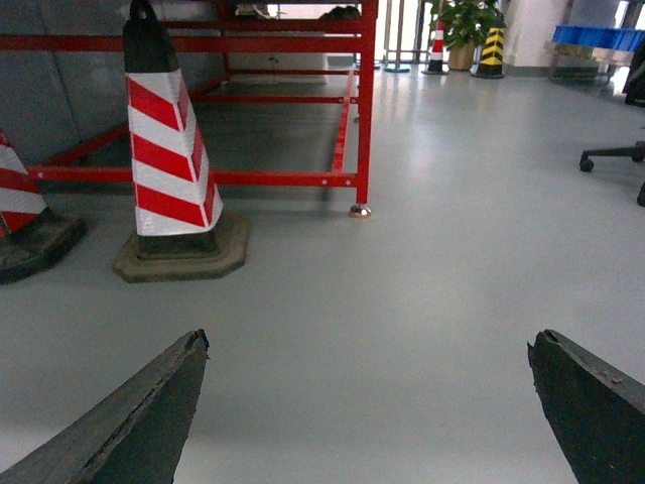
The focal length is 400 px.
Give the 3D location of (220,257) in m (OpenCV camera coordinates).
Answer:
(-0.310, 0.021, 1.142)

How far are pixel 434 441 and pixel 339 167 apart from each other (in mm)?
992

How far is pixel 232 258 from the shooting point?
3.742ft

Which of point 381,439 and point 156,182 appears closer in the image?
point 381,439

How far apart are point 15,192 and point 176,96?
56.6cm

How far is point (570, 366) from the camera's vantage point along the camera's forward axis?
8.3cm

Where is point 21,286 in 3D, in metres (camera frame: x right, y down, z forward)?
(-0.826, 0.098, 1.071)

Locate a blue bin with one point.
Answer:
(600, 35)

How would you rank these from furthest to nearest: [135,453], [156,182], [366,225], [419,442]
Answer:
[366,225] → [156,182] → [419,442] → [135,453]

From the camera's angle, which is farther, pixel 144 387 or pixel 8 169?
pixel 8 169

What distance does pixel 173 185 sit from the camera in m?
1.057

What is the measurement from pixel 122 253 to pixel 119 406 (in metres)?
1.226

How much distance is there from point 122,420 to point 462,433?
0.766 m

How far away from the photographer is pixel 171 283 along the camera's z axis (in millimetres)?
1085

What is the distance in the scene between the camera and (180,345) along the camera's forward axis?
93mm

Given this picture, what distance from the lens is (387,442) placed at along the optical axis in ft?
2.318

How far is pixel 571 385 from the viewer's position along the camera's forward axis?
0.083m

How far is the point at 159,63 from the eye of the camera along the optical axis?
0.941m
